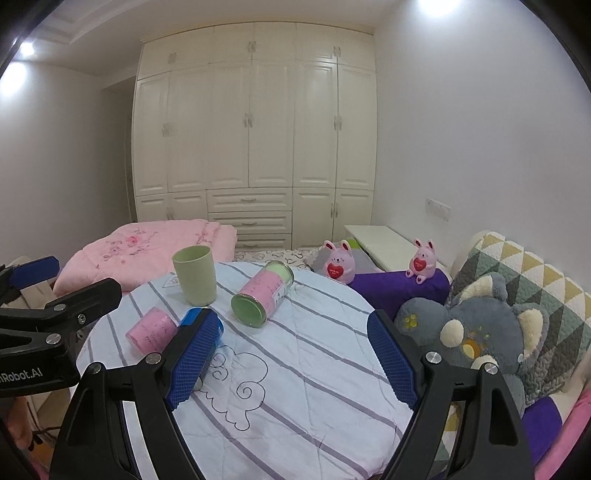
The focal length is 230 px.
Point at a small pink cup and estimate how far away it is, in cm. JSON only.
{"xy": [154, 329], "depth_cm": 26.7}
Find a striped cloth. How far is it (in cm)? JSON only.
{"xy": [294, 397], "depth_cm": 23.7}
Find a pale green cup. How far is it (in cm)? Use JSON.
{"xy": [194, 262], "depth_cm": 36.3}
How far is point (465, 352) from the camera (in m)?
0.469
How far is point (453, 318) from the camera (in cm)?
58.1
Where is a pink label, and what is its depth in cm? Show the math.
Location: (265, 287)
Endpoints: (252, 278), (279, 300)
Span in pixels = sqrt((279 - 252)^2 + (300 - 278)^2) = 35 px
Actual span ≈ 5.9 cm
Distance = focal length * actual span / span in pixels = 230 * 5.9 / 35 = 38.8 cm
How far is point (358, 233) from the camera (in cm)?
163.7
